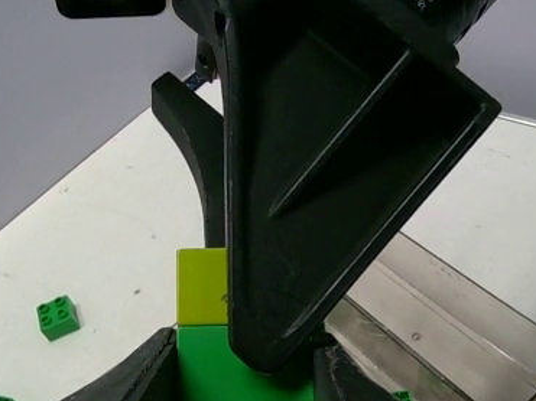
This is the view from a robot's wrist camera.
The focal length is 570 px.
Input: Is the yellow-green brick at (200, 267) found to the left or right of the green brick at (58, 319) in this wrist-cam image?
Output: Right.
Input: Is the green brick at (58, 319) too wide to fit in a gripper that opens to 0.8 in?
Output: Yes.
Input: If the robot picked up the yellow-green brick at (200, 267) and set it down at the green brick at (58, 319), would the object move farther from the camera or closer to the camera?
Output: Farther.
